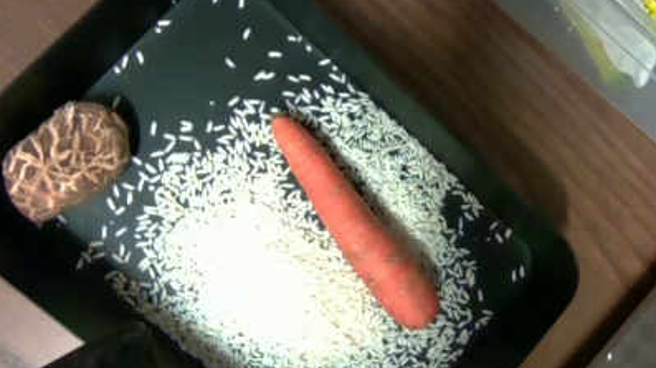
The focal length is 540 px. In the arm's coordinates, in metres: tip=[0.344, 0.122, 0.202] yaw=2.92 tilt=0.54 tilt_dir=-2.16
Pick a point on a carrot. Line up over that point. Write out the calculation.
Carrot: at (380, 259)
Where the gripper would land: (330, 237)
Offset right in the image ≈ 0.025 m
Offset up in the image ≈ -0.011 m
Image right, in the arm's axes = (cos(yaw), sin(yaw)) = (cos(2.92), sin(2.92)) = (-0.976, 0.220)
Image up, in the arm's axes = (-sin(yaw), cos(yaw)) = (-0.220, -0.976)
Move = offset right × image right + offset up × image up = 0.025 × (-0.976, 0.220) + (-0.011) × (-0.220, -0.976) = (-0.022, 0.016) m
New position = tip + move = (0.344, 0.122) + (-0.022, 0.016) = (0.322, 0.138) m
Distance to move = √((-0.022)² + 0.016²) = 0.027 m
Lined up already (within 0.02 m)? 0.027 ≥ 0.02, so no
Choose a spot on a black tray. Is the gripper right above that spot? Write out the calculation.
Black tray: at (17, 248)
Where the gripper would land: (330, 237)
Offset right in the image ≈ -0.154 m
Offset up in the image ≈ -0.006 m
Image right, in the arm's axes = (cos(yaw), sin(yaw)) = (cos(2.92), sin(2.92)) = (-0.976, 0.220)
Image up, in the arm's axes = (-sin(yaw), cos(yaw)) = (-0.220, -0.976)
Move = offset right × image right + offset up × image up = -0.154 × (-0.976, 0.220) + (-0.006) × (-0.220, -0.976) = (0.152, -0.028) m
New position = tip + move = (0.344, 0.122) + (0.152, -0.028) = (0.496, 0.094) m
Distance to move = √(0.152² + (-0.028)²) = 0.155 m
Lined up (within 0.02 m)? 0.155 ≥ 0.02, so no
